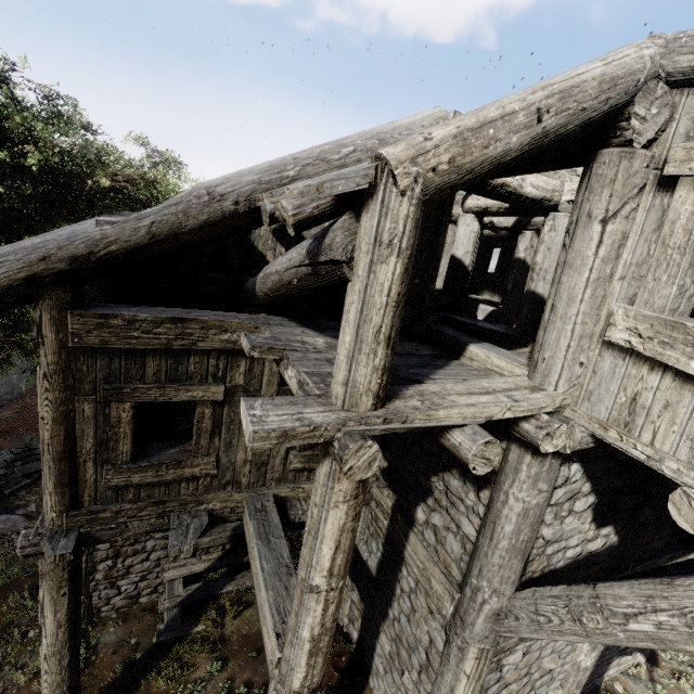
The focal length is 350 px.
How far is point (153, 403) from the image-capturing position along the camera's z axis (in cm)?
773

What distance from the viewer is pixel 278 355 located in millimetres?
3623

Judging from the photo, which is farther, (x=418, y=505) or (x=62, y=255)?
(x=418, y=505)

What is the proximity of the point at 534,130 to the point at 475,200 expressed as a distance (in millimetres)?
5677

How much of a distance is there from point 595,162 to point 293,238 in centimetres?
698

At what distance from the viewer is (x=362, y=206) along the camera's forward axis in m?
2.29

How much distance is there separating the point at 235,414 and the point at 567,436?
3.94 m

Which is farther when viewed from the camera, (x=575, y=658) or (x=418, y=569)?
(x=575, y=658)

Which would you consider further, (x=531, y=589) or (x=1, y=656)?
(x=1, y=656)

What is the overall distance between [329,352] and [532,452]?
231 centimetres

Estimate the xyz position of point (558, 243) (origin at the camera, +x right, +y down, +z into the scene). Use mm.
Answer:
(3584, -1751, 5867)

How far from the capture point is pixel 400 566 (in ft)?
17.9

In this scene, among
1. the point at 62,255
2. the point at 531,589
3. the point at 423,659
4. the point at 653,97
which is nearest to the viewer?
the point at 653,97

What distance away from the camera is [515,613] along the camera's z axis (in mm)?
3715

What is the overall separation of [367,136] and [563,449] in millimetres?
4123

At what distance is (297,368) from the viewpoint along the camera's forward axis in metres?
3.23

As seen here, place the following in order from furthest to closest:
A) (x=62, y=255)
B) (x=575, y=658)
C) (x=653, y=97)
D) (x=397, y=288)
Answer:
1. (x=575, y=658)
2. (x=62, y=255)
3. (x=653, y=97)
4. (x=397, y=288)

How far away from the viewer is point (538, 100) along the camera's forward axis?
2.29m

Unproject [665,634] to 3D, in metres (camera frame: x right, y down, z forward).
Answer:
(2.35, 2.13, 2.56)

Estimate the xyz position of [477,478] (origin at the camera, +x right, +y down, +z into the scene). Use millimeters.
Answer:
(1571, 1584, 4172)

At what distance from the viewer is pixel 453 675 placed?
4.25 m

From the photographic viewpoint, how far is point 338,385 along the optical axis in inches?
99.7

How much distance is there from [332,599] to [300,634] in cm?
51
